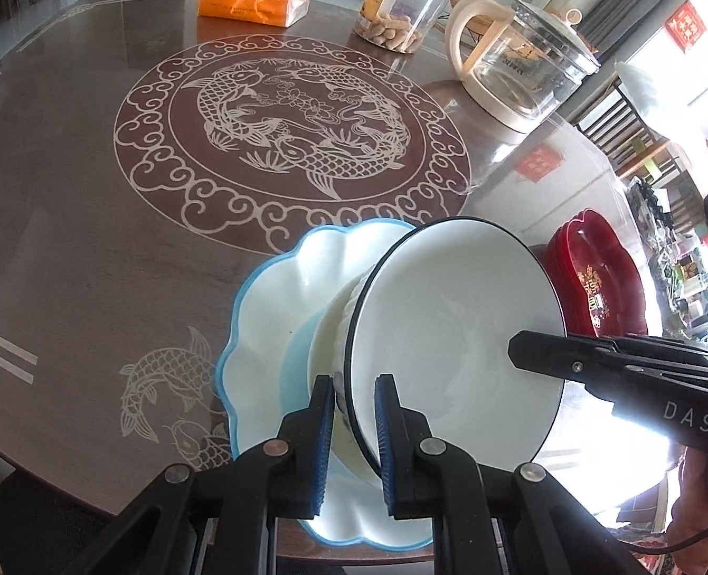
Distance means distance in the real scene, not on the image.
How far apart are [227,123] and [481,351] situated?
0.262 metres

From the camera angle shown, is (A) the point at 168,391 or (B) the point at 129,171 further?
(B) the point at 129,171

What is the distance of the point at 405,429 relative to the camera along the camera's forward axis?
86mm

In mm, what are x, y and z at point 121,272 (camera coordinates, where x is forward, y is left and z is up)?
(173, 152, 12)

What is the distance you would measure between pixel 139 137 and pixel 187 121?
45mm

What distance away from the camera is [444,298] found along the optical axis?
0.152 metres

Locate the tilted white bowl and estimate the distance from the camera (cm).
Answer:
(450,340), 15.3 cm

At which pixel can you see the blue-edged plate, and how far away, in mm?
(265, 309), 156 mm

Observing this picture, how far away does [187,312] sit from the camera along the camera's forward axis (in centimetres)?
18.0

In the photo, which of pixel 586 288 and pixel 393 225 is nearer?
pixel 393 225

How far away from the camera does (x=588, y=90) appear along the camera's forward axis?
1576 millimetres

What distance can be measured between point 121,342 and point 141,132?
0.595 ft

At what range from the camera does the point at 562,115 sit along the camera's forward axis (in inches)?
73.60

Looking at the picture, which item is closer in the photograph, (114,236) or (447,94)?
(114,236)

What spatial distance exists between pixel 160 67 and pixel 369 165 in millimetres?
263

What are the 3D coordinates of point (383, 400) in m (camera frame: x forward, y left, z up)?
(0.100, -0.009, -0.036)

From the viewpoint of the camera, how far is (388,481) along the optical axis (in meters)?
0.069

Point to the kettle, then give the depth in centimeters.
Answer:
[519, 66], 32.9 centimeters

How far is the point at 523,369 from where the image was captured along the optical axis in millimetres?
139

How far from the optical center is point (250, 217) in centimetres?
21.7
